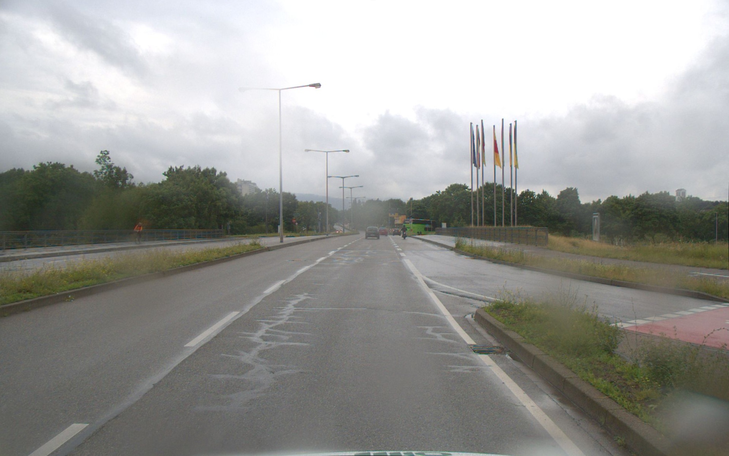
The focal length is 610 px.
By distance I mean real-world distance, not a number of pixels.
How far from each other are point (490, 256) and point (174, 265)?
14.9 m

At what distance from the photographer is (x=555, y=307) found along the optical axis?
30.1 feet

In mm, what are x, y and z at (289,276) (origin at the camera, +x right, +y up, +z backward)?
(-2286, -1391, -17260)

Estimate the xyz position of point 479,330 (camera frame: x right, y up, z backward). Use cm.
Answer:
(158, -145, -885)

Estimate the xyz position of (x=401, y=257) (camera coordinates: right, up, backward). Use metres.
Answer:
(1.42, -1.45, -27.79)

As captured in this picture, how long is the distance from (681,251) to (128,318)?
23488 millimetres

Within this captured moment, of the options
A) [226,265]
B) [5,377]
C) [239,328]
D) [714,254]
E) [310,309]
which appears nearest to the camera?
[5,377]

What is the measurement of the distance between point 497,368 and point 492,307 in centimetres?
386

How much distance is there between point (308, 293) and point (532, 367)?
724 cm

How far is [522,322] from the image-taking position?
857 cm

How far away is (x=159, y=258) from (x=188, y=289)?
13.3ft

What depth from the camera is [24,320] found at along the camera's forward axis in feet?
29.7

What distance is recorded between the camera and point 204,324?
893 centimetres

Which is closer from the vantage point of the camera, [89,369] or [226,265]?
[89,369]

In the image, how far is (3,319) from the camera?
9.28 metres

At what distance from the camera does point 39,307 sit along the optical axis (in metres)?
10.4

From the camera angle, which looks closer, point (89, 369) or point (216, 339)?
point (89, 369)

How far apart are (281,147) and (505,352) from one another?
119ft

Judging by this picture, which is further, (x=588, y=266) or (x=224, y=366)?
(x=588, y=266)

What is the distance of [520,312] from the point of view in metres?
9.74

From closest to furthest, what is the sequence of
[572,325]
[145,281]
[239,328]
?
[572,325] → [239,328] → [145,281]

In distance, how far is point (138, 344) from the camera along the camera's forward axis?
7356 millimetres

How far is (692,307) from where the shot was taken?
1259 centimetres
